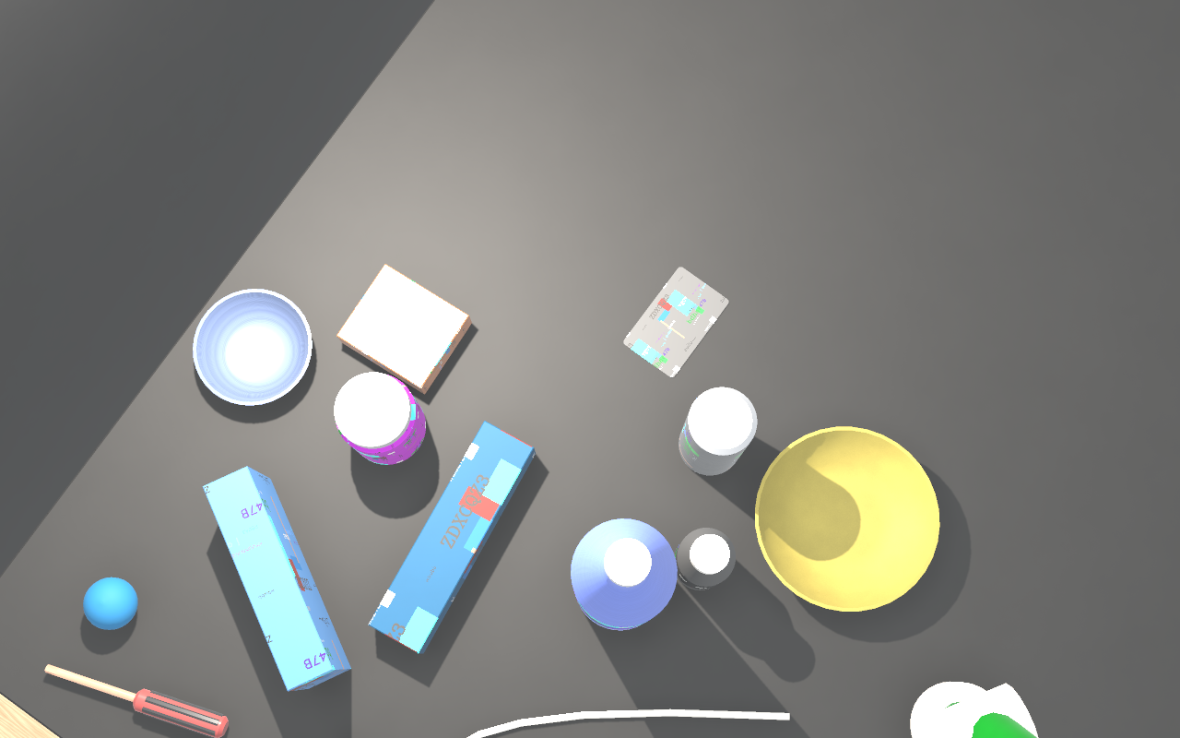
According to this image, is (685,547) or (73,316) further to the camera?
(73,316)

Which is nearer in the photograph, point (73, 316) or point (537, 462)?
point (537, 462)

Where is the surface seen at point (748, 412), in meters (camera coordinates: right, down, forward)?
(0.121, 0.033, 1.091)

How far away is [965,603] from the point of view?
1.195 meters

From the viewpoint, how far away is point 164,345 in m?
1.621

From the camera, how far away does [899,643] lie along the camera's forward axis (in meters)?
1.189

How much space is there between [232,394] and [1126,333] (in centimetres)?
77.0

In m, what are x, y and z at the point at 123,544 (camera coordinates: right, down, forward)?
(-0.394, 0.148, 1.207)

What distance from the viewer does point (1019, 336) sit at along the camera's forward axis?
1239mm

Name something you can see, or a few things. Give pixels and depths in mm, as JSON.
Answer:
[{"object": "bowl", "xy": [847, 518], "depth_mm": 1205}]

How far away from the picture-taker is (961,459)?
47.98 inches

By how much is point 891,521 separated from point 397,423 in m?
0.422

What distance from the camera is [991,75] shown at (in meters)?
1.286

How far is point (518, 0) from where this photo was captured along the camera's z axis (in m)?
1.302

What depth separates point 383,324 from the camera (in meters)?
1.213

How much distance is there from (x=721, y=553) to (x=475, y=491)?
0.216 m

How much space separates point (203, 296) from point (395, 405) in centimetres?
59.3

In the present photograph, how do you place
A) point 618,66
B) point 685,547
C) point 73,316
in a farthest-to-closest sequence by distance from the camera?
point 73,316
point 618,66
point 685,547
